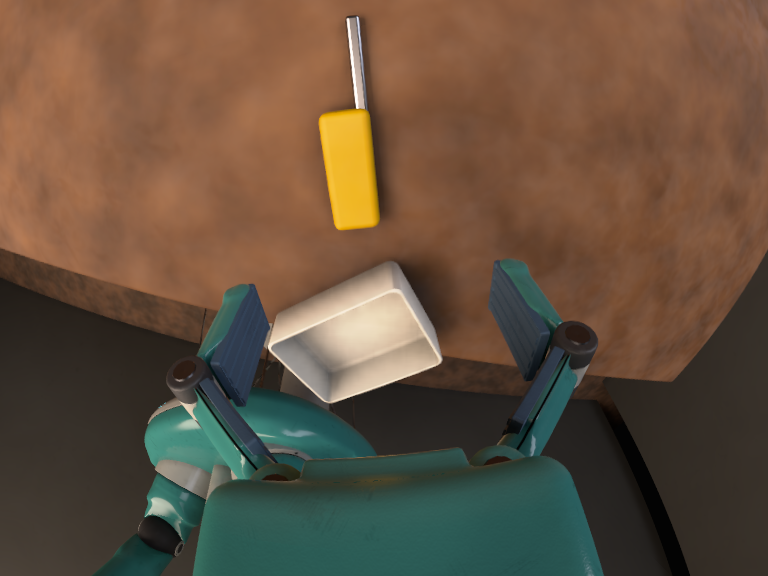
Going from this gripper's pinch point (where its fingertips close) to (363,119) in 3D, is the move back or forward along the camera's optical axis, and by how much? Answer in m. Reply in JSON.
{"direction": "forward", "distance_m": 0.065}

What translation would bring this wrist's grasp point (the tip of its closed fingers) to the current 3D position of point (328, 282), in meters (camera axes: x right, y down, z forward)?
(-0.046, -0.008, 0.160)

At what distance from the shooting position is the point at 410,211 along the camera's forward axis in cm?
26.2

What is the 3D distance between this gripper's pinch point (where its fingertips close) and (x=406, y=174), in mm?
141

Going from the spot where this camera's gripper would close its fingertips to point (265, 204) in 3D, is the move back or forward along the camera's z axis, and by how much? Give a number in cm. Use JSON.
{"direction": "forward", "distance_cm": 11.3}

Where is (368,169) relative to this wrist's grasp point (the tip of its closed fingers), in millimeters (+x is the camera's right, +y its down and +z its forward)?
(-7, -85, 86)

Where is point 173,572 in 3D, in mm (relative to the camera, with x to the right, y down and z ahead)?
(-688, 930, 652)

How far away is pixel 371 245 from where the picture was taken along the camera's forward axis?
277 mm

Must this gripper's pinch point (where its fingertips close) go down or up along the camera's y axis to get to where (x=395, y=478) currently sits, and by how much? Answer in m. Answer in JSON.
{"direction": "down", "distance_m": 0.032}

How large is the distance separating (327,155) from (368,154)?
28mm

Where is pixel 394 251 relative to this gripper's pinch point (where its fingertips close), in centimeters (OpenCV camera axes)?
(1.2, -3.4, 14.6)

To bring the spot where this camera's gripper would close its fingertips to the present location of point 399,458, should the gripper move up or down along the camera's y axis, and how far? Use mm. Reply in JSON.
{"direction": "down", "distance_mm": 30}

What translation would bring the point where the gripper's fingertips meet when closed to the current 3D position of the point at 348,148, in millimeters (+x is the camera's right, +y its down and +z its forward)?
(-21, -97, 76)

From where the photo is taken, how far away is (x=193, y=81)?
0.185m

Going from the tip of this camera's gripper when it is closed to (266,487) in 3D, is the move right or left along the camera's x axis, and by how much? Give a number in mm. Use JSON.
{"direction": "left", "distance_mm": 18}

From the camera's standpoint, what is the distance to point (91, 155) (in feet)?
0.657

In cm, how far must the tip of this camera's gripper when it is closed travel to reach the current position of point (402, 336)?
20.6

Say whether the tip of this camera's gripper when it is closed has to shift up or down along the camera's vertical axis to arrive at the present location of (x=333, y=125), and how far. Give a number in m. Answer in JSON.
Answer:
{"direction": "up", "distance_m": 0.110}

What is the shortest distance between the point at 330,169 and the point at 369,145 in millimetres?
32

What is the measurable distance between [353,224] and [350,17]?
0.494ft
